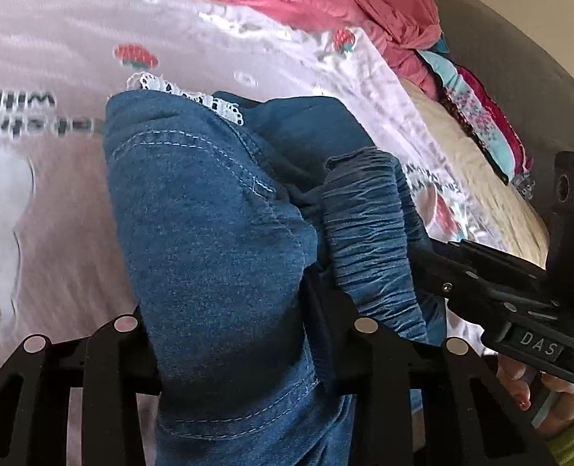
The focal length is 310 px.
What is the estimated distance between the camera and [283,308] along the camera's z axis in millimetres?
97

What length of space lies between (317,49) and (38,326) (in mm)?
678

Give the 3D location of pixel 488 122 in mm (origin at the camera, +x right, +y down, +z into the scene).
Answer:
(783, -379, 952)

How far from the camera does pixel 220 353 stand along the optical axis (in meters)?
0.082

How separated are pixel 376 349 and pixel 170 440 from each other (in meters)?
0.066

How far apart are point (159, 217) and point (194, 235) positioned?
0.49 inches

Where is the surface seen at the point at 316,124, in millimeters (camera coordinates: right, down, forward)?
(21, -72, 200)

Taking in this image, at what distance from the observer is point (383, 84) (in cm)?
57.5

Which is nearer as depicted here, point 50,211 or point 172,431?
point 172,431

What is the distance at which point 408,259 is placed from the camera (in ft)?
0.456

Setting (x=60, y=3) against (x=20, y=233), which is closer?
(x=20, y=233)

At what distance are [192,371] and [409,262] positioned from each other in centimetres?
10.9

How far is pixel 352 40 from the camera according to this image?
1.888 feet

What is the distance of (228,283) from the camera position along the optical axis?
89 millimetres

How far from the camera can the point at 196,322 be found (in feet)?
0.270

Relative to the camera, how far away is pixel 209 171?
0.104 m

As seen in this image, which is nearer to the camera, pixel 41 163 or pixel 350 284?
pixel 350 284
